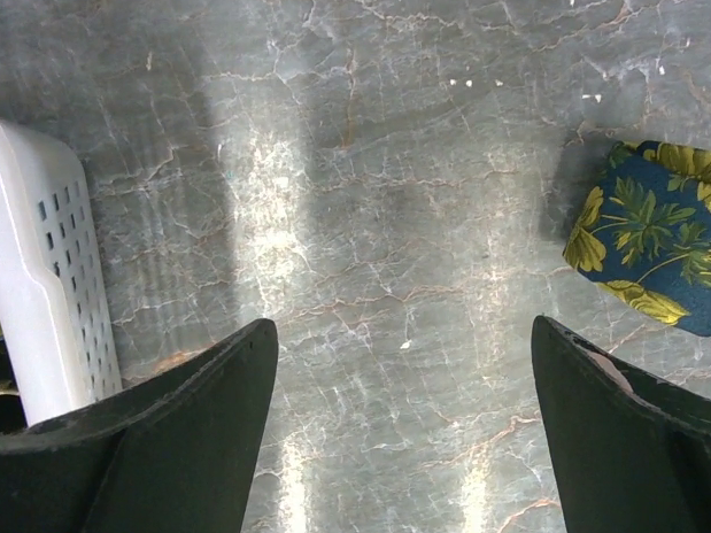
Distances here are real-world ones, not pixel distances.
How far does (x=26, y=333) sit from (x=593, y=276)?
0.662ft

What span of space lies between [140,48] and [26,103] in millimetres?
54

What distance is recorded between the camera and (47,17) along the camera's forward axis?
212 millimetres

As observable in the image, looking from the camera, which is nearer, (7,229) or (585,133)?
(7,229)

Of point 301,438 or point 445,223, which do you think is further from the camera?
point 301,438

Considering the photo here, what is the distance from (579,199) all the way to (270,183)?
0.148 metres

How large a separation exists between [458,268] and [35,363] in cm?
17.3

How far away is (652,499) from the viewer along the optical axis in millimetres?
70

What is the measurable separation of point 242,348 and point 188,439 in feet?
0.102

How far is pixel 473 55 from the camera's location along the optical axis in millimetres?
213

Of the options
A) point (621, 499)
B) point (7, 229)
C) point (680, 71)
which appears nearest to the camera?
point (621, 499)

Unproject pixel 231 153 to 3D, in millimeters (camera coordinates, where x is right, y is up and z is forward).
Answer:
(-55, 51, 229)

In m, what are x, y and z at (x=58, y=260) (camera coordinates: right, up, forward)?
(-0.103, 0.002, 0.184)

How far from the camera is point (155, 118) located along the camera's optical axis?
8.84 inches

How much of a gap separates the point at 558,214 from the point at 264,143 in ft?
0.470

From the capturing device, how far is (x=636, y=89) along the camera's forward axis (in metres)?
0.215

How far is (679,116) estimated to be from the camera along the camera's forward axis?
219mm

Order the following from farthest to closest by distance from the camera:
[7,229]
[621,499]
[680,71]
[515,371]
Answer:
[515,371]
[680,71]
[7,229]
[621,499]

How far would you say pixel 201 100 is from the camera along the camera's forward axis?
8.73 inches

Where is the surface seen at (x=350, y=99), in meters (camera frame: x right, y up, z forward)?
(-0.002, 0.074, 0.220)

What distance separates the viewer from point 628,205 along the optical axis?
189mm

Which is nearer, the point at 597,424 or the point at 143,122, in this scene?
the point at 597,424

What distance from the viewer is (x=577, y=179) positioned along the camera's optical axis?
0.229 m
